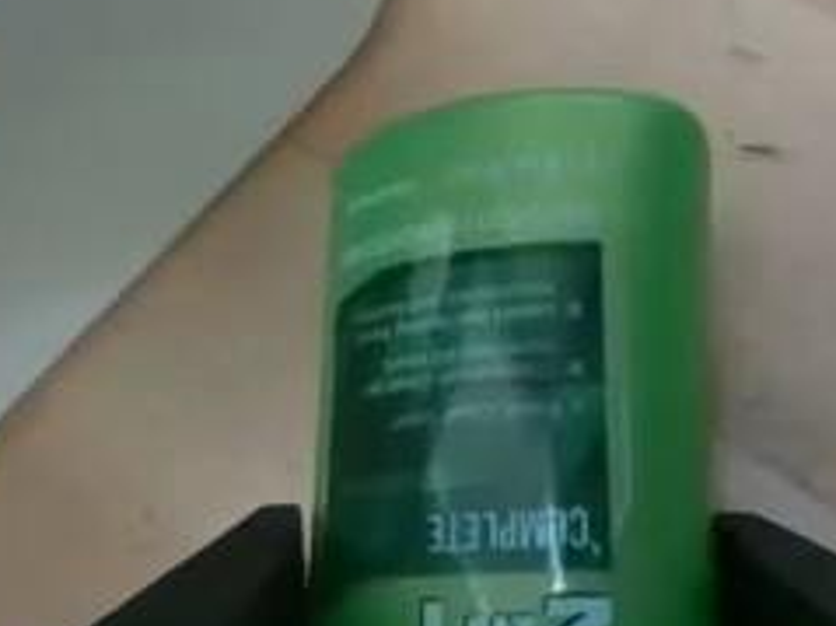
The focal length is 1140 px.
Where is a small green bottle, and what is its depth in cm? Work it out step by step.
Position in the image: (505, 389)
Edge pixels: (313, 535), (708, 535)
Size in pixels = 708 - 313 = 395 px
Actual size ≈ 3.5 cm
Depth = focal length · actual size / size in pixels = 1140 · 3.5 / 395 = 10.1 cm
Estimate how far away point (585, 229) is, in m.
0.099
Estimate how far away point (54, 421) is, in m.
0.140
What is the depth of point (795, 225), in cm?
12.3
